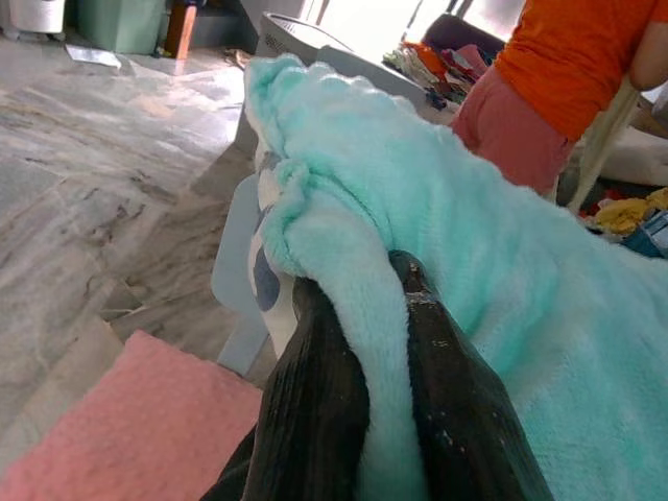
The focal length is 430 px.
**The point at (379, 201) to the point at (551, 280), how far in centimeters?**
5.5 cm.

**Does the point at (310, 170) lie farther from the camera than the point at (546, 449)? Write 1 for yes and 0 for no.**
1

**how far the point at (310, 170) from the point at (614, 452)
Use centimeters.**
9.0 cm.

